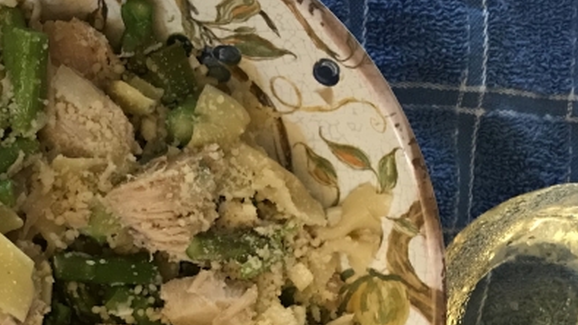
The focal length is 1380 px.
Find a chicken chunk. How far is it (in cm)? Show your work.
Position in the image: (169, 202)
Endpoints: (128, 229), (218, 161)
Size in the image = √((218 − 128)² + (229 − 161)²) = 113 px
Real size ≈ 3.5 cm
Distance = focal length × real size ÷ size in the image = 1380 × 3.5 ÷ 113 = 42.7 cm
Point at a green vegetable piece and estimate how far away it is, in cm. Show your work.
Position in the image: (25, 75)
Endpoints: (24, 28), (28, 133)
Size in the image = √((28 − 24)² + (133 − 28)²) = 105 px
Real size ≈ 3.1 cm
Distance = focal length × real size ÷ size in the image = 1380 × 3.1 ÷ 105 = 40.7 cm
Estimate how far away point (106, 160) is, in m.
0.425
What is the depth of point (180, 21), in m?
0.421
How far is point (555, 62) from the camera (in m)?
0.515
